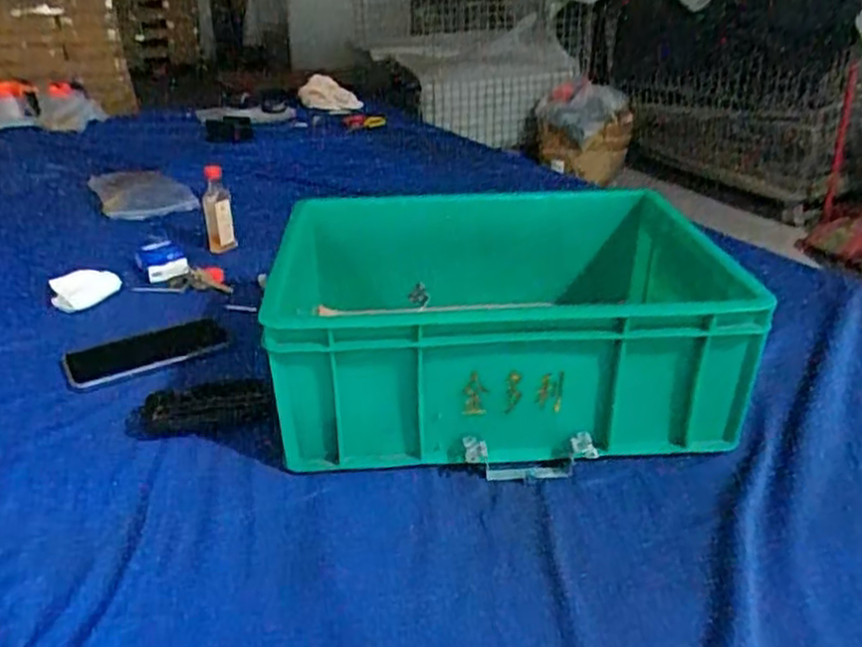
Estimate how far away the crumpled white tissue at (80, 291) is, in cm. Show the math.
Endpoints: (50, 301), (119, 277)
Physical size ≈ 8.9 cm
Size in the image = √((119 - 50)² + (301 - 277)²) = 73 px
Focal length ≈ 700 px
Depth = focal length × physical size / size in the image = 700 × 8.9 / 73 = 85.3 cm
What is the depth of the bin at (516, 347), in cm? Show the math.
Endpoints: (261, 337), (775, 314)
Physical size ≈ 51.8 cm
Size in the image = √((775 - 261)² + (337 - 314)²) = 515 px
Depth = focal length × physical size / size in the image = 700 × 51.8 / 515 = 70.4 cm
